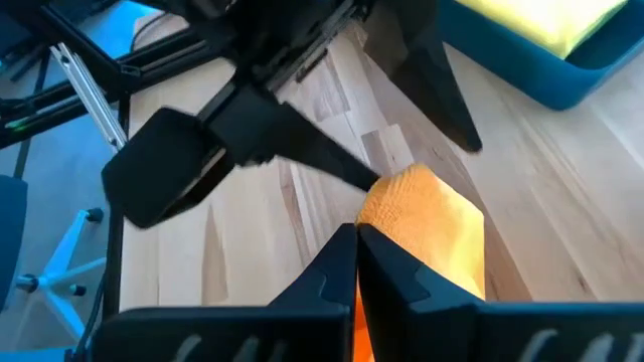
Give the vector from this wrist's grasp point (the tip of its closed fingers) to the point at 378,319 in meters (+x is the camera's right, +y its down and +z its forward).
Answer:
(0.002, 0.014, -0.032)

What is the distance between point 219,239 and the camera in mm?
374

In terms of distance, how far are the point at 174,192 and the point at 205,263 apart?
0.275 metres

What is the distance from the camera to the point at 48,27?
0.407 metres

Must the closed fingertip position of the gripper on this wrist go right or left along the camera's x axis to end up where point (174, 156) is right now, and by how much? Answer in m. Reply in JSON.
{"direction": "left", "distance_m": 0.066}

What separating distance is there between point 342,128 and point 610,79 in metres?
0.283

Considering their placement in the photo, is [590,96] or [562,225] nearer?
[562,225]

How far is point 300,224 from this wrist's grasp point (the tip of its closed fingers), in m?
0.251

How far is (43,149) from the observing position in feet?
6.684

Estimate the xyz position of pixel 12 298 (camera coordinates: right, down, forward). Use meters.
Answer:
(-1.422, 0.524, 1.465)

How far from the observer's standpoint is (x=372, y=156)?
369 millimetres

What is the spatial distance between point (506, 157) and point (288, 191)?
0.767ft

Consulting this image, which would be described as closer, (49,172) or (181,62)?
(181,62)

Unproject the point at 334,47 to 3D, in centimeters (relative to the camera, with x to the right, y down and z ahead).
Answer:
(1.0, -18.9, 45.7)

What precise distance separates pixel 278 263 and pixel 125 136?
325 mm

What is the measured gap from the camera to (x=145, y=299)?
36.5 centimetres

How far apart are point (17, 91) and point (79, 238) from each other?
1.771 m

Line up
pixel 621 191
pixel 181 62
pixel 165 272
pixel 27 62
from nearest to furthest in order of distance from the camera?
1. pixel 621 191
2. pixel 165 272
3. pixel 181 62
4. pixel 27 62

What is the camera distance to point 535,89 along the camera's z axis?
33.5 centimetres

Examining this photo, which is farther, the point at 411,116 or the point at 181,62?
the point at 181,62

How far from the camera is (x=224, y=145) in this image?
11.9cm

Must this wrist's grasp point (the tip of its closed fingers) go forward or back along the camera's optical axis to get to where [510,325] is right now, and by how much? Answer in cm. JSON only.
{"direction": "back", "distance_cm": 7.3}

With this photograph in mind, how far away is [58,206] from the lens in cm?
176.7

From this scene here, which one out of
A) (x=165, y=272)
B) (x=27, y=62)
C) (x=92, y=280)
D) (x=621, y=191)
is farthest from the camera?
(x=27, y=62)

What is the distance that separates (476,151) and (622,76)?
1.033 feet

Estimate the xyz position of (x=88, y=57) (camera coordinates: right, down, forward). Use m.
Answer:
(-0.331, -0.172, 0.447)

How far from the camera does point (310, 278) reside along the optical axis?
0.225ft
